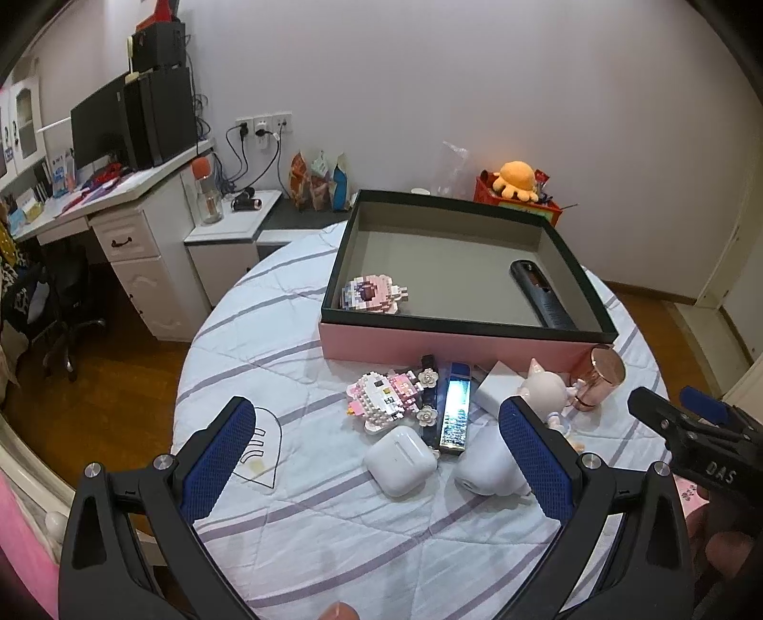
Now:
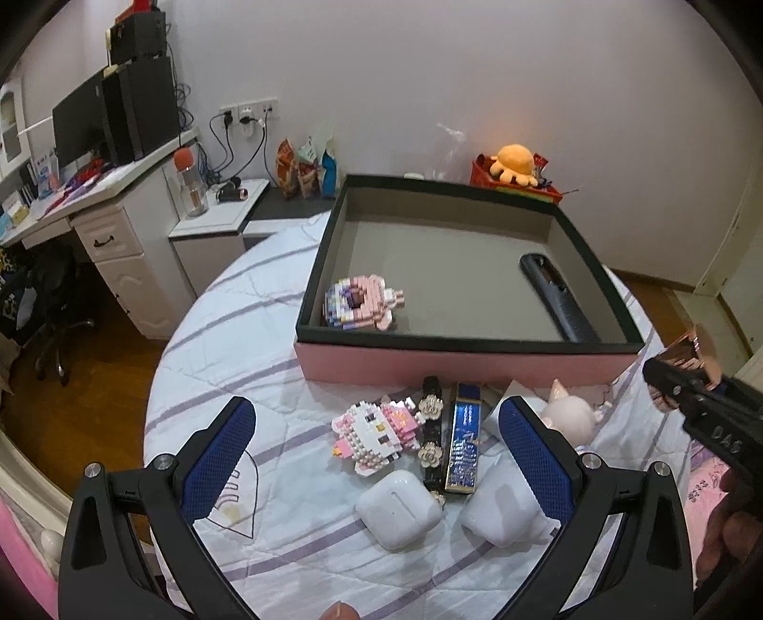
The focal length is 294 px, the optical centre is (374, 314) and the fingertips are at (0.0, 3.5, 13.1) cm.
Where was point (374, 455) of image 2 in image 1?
[381, 412]
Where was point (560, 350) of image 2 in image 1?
[540, 336]
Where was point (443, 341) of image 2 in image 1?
[440, 323]
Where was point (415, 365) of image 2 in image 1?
[416, 344]
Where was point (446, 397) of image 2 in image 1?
[441, 373]
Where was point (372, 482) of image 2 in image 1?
[378, 438]
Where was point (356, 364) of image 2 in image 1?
[368, 342]
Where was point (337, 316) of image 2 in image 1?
[353, 305]
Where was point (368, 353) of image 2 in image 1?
[379, 332]
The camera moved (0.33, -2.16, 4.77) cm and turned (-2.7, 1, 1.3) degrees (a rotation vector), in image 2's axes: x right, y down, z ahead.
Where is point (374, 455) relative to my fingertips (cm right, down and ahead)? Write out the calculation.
Same point in image 1: (381, 412)
Lens distortion: too large to triangulate
Depth by eye ≈ 15.8 cm
Right of the camera ≈ 0.0 cm
Down from the camera ≈ 8.2 cm
Offset = (right, down, depth) - fingertips = (0.0, 8.2, 15.8) - (0.0, 3.5, 13.1) = (0.0, 4.7, 2.7) cm
Between the fingers? no
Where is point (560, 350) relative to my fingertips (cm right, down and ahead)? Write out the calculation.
Same point in image 1: (540, 336)
Lens distortion: too large to triangulate
Depth by eye ≈ 17.5 cm
Right of the camera ≈ 13.0 cm
Down from the camera ≈ 2.6 cm
Offset = (right, down, depth) - fingertips = (13.0, 2.6, 17.5) - (0.0, 3.5, 13.1) = (13.0, -0.9, 4.4) cm
Between the fingers? no
